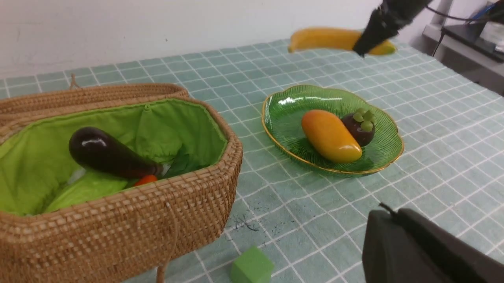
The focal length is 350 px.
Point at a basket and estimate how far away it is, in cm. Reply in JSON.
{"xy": [100, 241], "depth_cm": 32.8}
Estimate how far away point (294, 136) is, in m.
0.628
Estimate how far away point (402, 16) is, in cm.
53.9
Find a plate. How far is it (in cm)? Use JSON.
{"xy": [286, 105], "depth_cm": 67.5}
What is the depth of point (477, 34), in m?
1.178
